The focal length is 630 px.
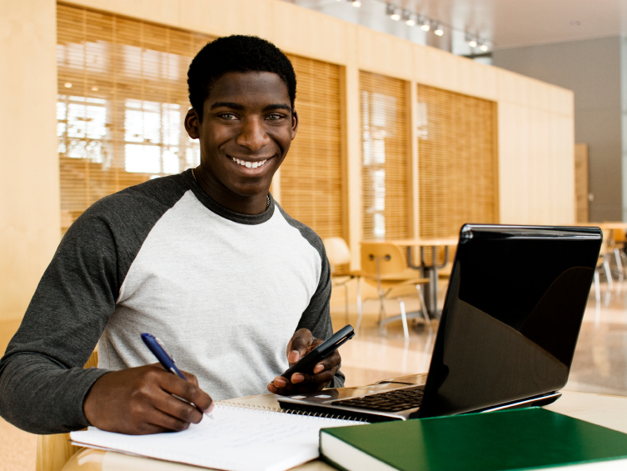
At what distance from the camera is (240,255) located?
1212mm

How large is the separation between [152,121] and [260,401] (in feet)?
16.7

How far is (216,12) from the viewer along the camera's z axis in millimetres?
6230

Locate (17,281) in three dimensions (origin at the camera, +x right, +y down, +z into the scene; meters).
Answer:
(-2.23, 0.34, 4.71)

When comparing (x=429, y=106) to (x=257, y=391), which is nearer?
(x=257, y=391)

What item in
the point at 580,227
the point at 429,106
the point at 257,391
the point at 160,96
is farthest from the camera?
the point at 429,106

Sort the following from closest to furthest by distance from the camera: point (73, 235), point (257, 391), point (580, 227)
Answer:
point (580, 227) → point (73, 235) → point (257, 391)

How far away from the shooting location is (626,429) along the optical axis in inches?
33.5

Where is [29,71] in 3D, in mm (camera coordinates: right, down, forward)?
(-2167, -1252, 4780)

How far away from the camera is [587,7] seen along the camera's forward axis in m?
12.0

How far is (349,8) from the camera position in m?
11.4

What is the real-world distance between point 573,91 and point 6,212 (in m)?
12.9

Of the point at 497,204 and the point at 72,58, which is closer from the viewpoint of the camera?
the point at 72,58

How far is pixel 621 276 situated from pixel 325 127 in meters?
5.56

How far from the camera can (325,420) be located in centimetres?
82

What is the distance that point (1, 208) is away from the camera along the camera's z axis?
4648 millimetres

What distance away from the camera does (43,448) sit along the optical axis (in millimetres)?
1060

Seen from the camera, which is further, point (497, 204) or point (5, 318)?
point (497, 204)

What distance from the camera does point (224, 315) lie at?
1151mm

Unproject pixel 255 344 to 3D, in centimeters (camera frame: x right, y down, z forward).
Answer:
(-11, 21, 121)

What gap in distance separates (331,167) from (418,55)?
237 centimetres

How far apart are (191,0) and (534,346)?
5893 mm

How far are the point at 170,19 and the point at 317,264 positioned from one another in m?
5.07
